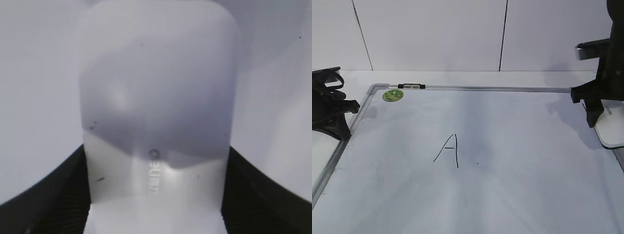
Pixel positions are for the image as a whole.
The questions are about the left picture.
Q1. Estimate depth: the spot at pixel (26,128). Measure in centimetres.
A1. I'd estimate 18.7 cm.

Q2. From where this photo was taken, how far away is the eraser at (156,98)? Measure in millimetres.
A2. About 91 mm.

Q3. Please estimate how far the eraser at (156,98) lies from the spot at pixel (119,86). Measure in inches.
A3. Best guess: 0.6 in.

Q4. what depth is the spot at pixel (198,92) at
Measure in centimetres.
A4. Looks like 9.1 cm.

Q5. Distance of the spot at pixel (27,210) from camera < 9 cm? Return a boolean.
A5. True

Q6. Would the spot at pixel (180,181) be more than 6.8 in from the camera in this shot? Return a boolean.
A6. False

